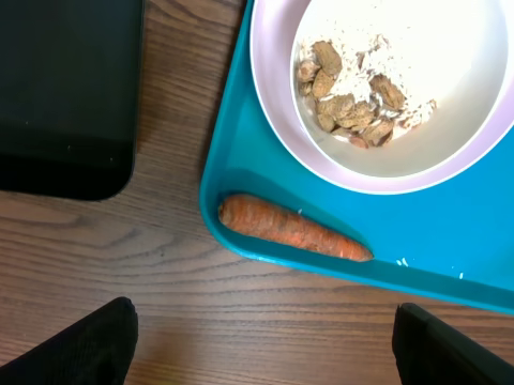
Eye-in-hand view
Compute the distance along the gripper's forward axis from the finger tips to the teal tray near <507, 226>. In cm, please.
About 17.2 centimetres
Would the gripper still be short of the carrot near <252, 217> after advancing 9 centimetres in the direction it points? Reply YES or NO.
YES
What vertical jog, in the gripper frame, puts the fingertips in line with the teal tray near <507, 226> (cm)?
7.6 centimetres down
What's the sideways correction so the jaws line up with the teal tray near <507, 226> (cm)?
19.7 centimetres right
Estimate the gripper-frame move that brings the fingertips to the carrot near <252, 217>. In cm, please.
0.9 centimetres left / 4.3 centimetres down / 12.8 centimetres forward
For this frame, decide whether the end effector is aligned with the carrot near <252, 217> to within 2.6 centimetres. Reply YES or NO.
NO
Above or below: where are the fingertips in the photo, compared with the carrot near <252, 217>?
Below
